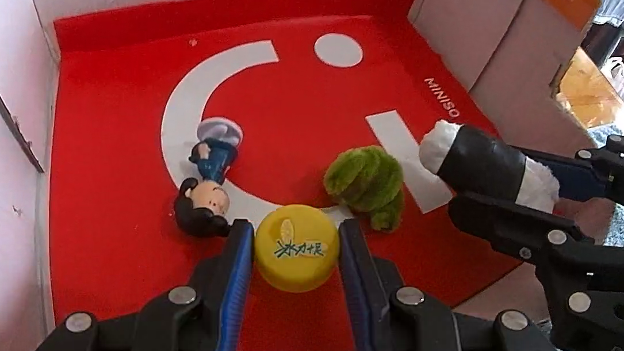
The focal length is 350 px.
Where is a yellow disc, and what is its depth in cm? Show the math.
Location: (295, 243)
Edge pixels: (296, 205), (296, 292)
Size in the image = 292 − 205 = 87 px
Real size ≈ 2.9 cm
Depth = focal length × real size ÷ size in the image = 350 × 2.9 ÷ 87 = 11.7 cm
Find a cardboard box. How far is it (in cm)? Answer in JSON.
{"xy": [503, 17], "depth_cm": 18.6}
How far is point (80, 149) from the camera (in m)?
0.153
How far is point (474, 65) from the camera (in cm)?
21.6
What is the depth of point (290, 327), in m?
0.121
